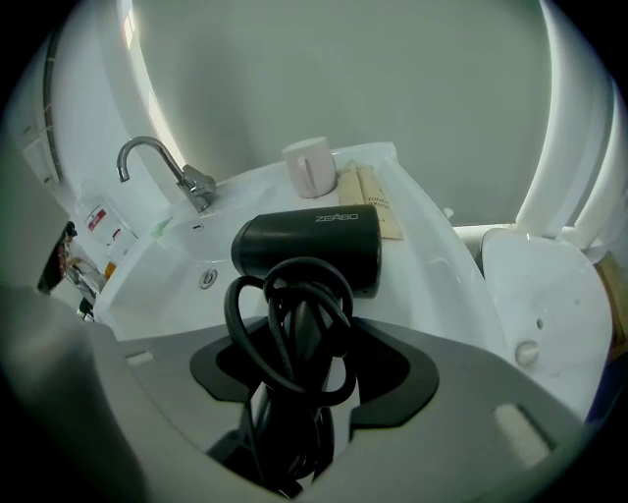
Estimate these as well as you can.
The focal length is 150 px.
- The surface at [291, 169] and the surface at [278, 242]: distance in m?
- ~0.183m.
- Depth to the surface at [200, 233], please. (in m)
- ~0.351m.
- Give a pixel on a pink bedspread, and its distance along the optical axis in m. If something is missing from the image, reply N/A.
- N/A
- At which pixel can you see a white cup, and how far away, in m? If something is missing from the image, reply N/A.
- [309, 167], 0.226m
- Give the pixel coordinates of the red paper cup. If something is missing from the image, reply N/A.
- N/A
